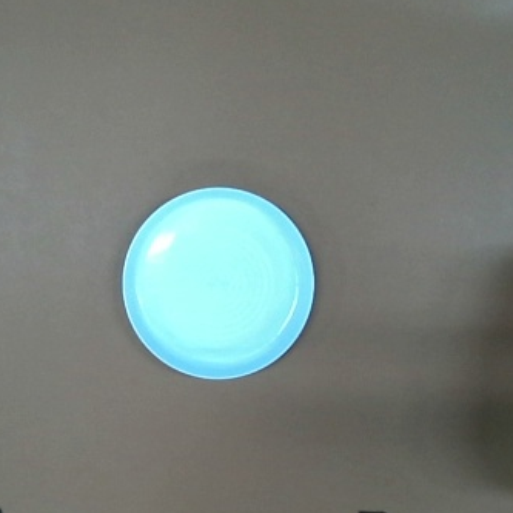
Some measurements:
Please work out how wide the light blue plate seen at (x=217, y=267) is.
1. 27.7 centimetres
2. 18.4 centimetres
2
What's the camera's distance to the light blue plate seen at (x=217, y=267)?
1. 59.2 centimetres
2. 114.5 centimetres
1
